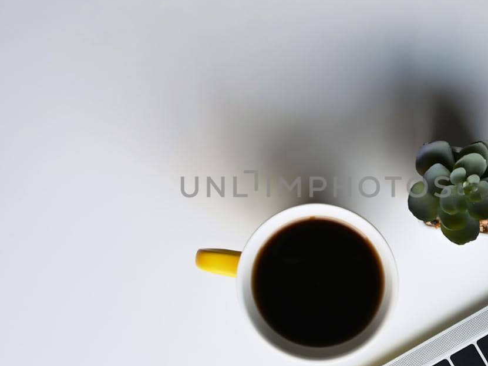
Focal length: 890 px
Q: Would you mind estimating how wide the white ceramic mug at (x=258, y=243) is? Round it. Write numbers in words.
A: eight centimetres
Q: Estimate the camera's range to the white ceramic mug at (x=258, y=243). Round it. Write numbers in words.
A: forty-nine centimetres
